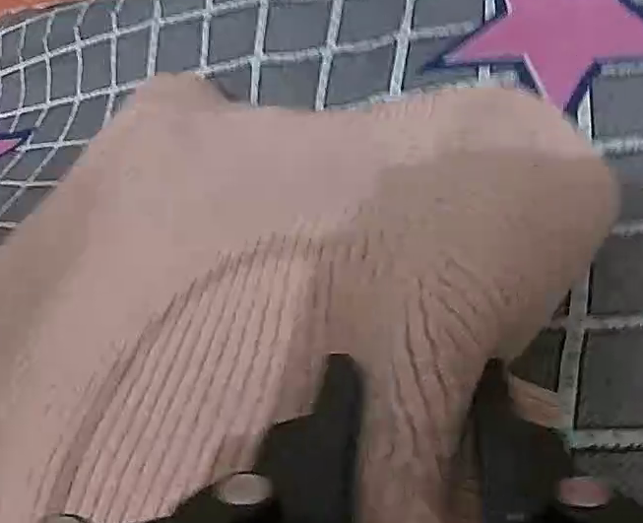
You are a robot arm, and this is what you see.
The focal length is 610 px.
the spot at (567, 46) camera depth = 23.8 centimeters.
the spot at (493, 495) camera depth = 8.2 centimeters.
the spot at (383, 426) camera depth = 10.7 centimeters.
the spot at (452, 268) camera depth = 13.0 centimeters.
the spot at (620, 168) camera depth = 20.1 centimeters.
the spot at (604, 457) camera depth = 13.7 centimeters.
